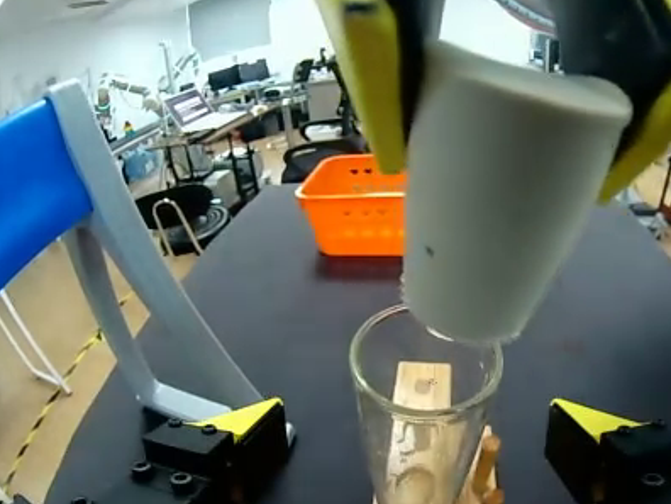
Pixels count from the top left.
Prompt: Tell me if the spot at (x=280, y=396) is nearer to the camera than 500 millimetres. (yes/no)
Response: Yes

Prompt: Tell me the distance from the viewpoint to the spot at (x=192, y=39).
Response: 5129 millimetres

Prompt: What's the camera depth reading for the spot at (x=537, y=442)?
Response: 204 millimetres

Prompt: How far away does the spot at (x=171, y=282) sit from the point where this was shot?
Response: 187 millimetres

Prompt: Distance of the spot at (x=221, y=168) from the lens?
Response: 2735 millimetres

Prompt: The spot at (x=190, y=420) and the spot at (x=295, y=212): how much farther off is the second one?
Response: 327 millimetres

